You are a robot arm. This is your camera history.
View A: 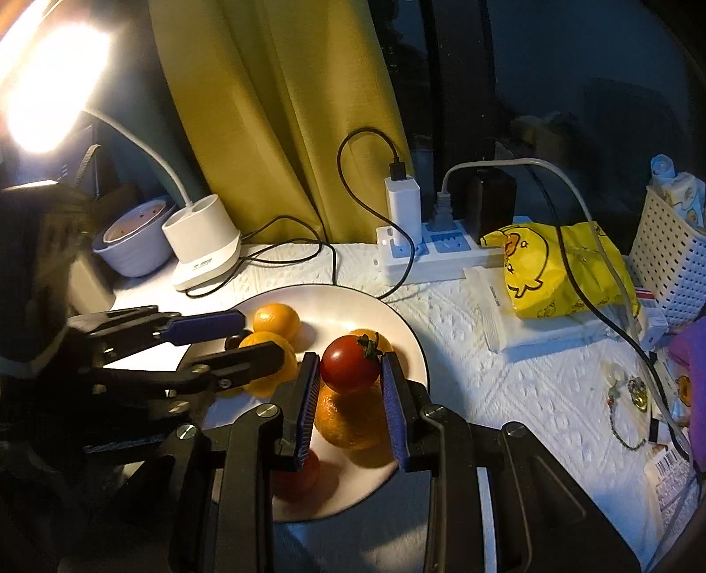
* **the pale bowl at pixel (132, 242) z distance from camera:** 26.8 centimeters
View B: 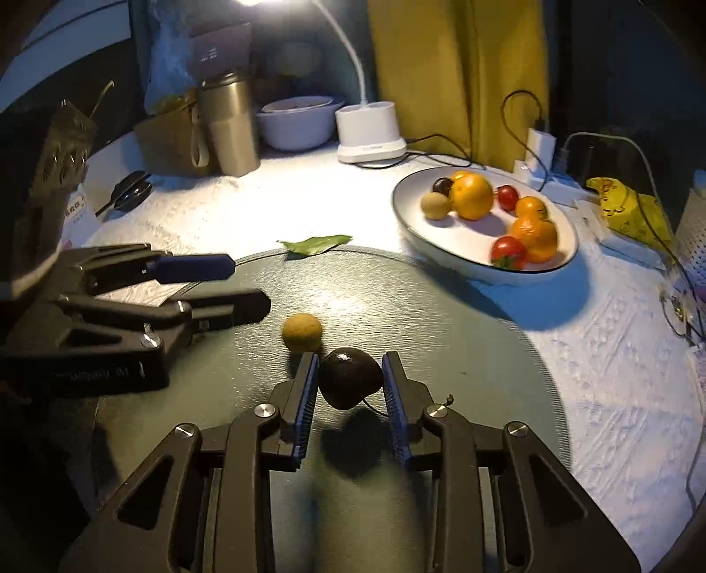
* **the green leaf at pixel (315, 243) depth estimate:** 23.1 centimeters
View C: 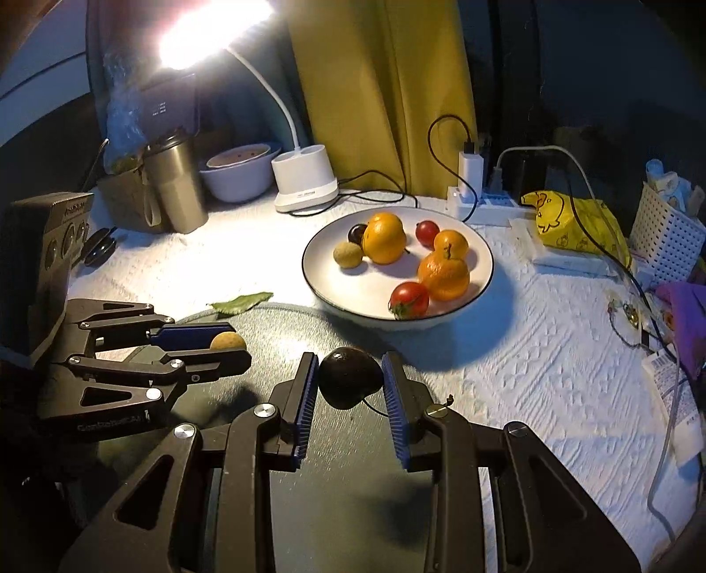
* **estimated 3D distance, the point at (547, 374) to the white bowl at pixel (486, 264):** 11.1 centimeters
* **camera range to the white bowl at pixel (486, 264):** 22.3 centimeters
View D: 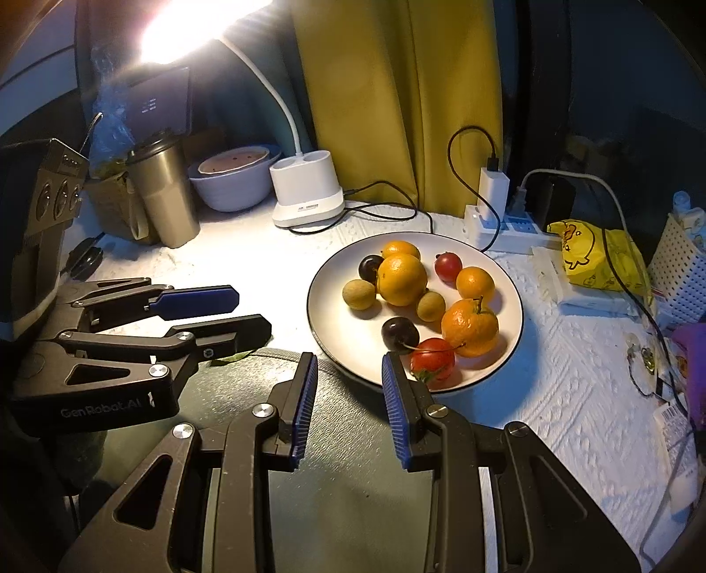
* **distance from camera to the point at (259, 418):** 7.3 centimeters
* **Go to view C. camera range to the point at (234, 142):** 48.3 centimeters
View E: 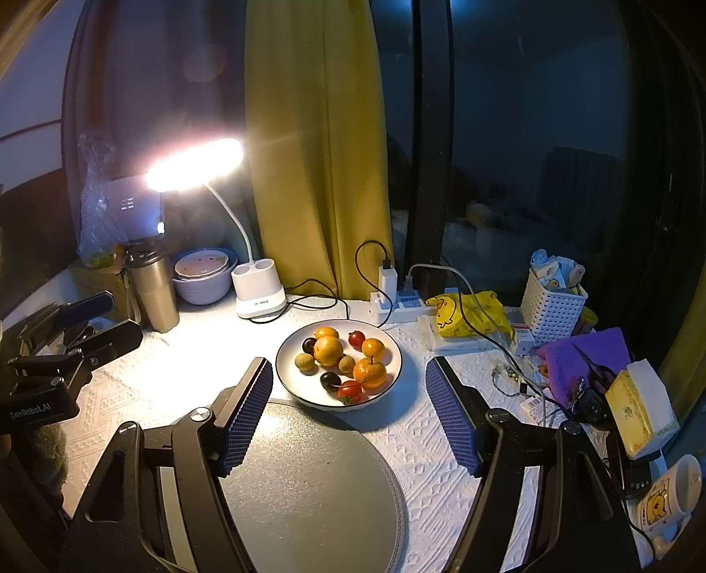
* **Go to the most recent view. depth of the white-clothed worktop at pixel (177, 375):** 34.9 centimeters
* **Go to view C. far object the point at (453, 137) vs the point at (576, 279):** the point at (453, 137)
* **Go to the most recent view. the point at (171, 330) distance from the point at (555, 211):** 88.2 centimeters
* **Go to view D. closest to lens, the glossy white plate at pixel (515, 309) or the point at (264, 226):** the glossy white plate at pixel (515, 309)
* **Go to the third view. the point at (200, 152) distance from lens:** 42.6 centimeters
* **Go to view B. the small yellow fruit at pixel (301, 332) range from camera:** 14.6 centimeters
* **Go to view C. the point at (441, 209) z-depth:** 36.6 centimeters
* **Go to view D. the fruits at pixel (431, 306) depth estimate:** 20.4 centimeters
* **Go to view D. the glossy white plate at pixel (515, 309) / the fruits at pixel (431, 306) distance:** 7.3 centimeters
